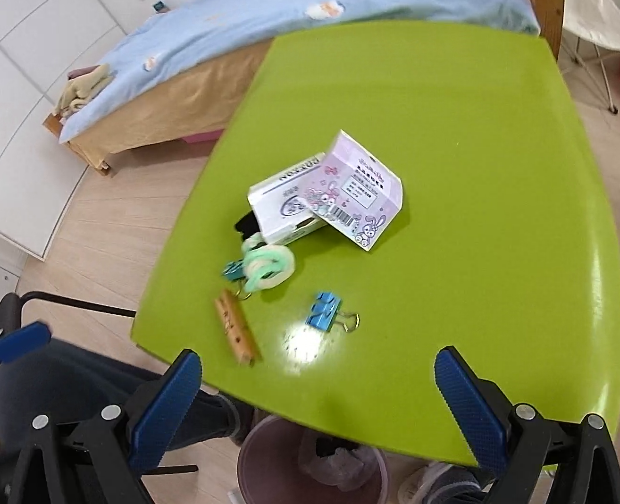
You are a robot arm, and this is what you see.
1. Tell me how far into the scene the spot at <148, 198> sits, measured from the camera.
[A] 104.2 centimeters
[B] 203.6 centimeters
A
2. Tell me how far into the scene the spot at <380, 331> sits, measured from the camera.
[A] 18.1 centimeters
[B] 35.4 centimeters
A
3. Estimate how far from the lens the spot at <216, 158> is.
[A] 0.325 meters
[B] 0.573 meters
A
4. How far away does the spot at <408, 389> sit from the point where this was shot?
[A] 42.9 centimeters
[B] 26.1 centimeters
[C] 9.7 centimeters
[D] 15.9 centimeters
D
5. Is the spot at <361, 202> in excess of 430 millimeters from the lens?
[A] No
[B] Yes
A
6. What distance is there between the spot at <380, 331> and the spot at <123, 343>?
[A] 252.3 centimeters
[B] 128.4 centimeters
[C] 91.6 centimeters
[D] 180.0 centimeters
C
